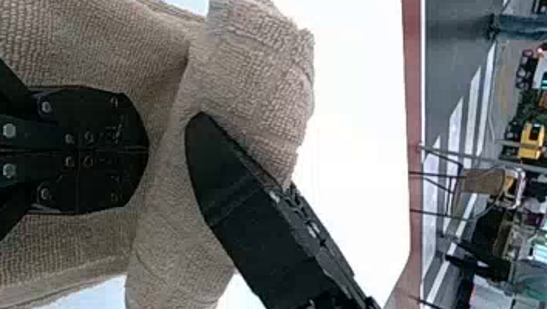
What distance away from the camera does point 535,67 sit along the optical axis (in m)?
7.402

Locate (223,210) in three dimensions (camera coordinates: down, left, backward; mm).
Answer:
(21, 19, -123)

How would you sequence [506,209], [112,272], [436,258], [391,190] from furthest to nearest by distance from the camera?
[506,209] → [436,258] → [391,190] → [112,272]

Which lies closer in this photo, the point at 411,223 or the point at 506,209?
the point at 411,223

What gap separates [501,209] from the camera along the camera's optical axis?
7.872 meters

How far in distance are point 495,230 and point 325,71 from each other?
9.073 meters

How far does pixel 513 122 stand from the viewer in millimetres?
8010

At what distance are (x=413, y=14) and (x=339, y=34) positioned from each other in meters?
2.787

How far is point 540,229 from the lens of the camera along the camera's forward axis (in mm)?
8018

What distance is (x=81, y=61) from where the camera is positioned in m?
0.153

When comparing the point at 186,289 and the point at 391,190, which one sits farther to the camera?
the point at 391,190

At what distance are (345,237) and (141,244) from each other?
1.215 ft

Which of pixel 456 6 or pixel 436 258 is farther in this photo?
pixel 436 258

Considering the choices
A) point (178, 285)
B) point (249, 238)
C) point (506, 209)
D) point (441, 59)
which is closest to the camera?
point (249, 238)

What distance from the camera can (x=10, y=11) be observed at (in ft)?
0.414

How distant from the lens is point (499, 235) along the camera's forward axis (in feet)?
25.219

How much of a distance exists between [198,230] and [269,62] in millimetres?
83

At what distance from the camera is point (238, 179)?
0.123 m

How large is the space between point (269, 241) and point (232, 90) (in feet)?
0.213

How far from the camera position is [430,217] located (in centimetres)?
445.3

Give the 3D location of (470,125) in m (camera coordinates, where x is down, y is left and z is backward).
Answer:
(-0.438, -3.003, -5.197)

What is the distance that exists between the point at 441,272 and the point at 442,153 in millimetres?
3127

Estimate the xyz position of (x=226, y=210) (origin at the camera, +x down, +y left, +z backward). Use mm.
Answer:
(21, 17, -122)
